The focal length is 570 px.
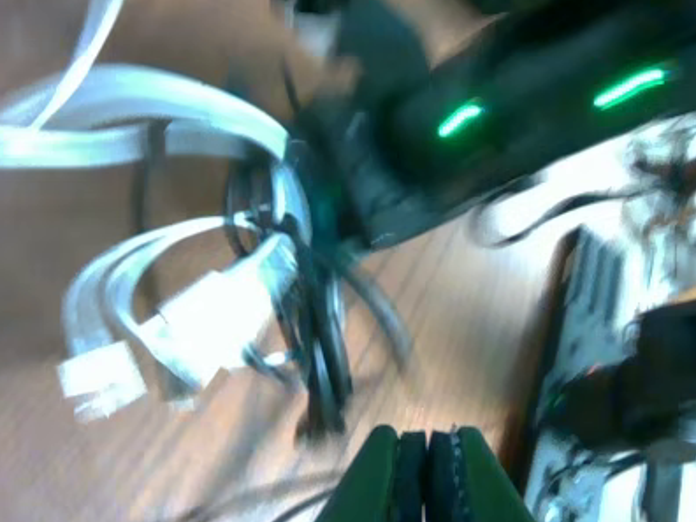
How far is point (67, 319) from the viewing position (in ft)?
1.095

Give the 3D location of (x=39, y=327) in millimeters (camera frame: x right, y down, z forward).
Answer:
(-161, 35, 326)

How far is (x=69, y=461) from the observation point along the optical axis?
1.003 ft

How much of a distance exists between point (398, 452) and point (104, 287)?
0.987ft

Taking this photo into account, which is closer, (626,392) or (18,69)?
(626,392)

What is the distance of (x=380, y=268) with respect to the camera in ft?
1.437

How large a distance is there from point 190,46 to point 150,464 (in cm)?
30.0

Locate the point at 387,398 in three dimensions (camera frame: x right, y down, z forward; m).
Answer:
(0.028, 0.094, 0.394)

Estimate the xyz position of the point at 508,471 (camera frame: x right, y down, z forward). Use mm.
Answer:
(119, 156, 409)

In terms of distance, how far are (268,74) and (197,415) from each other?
273 millimetres

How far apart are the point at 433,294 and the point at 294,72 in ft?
0.711

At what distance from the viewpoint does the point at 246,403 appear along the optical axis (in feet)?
1.160

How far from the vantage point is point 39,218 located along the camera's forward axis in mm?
350

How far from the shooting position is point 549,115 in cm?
17.9

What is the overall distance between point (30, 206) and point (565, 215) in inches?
18.04

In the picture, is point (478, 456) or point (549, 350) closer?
point (478, 456)

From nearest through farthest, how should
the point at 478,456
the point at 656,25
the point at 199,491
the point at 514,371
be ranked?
the point at 478,456
the point at 656,25
the point at 199,491
the point at 514,371

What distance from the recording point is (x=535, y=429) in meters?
0.413

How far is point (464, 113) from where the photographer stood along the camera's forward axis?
19.6 cm

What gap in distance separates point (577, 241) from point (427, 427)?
255mm

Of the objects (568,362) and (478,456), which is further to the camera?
(568,362)

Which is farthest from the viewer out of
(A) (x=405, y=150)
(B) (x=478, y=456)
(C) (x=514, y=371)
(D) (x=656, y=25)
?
(C) (x=514, y=371)

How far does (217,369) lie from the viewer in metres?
0.355
